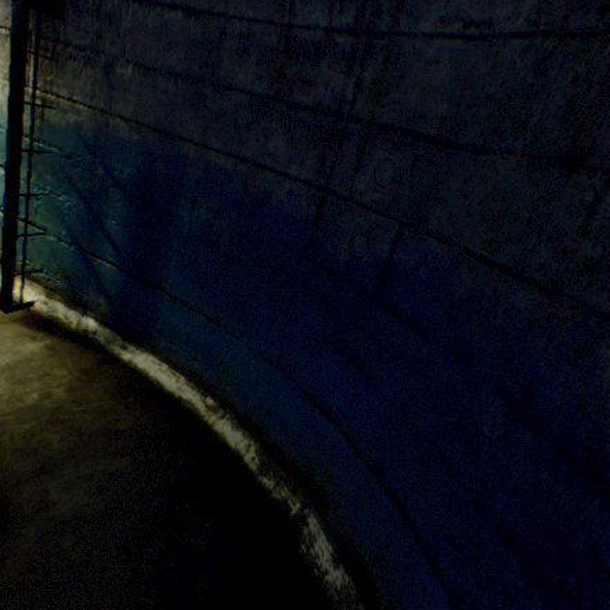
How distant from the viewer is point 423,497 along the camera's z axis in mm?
1622

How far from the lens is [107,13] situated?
2643 mm

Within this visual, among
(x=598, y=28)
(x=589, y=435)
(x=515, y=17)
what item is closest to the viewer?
(x=589, y=435)

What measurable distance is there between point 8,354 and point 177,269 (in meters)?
1.25

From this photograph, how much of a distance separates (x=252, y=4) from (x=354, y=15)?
2.08 ft

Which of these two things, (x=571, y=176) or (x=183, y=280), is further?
(x=183, y=280)

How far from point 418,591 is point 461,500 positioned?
1.34 ft

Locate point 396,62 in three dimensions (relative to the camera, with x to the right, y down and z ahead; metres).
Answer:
(0.37, -0.98, 1.79)

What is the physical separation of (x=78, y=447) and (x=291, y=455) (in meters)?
1.13

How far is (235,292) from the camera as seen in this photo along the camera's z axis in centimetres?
259

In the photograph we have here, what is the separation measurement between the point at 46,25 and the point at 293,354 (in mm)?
2739

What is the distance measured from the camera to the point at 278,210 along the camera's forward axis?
2.32m

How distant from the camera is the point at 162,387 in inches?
116

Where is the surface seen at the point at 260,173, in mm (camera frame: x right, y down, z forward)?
(-241, -709, 2373)

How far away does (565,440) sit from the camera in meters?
1.16

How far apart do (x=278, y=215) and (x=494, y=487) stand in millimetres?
1573

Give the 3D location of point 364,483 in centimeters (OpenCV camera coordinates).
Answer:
(25, 77, 192)

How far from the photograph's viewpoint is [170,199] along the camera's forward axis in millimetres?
2762

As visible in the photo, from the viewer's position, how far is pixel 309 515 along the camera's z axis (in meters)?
2.20

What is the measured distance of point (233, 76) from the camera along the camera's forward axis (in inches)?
93.4

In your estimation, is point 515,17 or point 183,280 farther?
point 183,280

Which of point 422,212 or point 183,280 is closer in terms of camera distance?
point 422,212

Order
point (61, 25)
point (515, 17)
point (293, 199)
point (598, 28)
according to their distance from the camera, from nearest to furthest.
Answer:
point (598, 28)
point (515, 17)
point (293, 199)
point (61, 25)
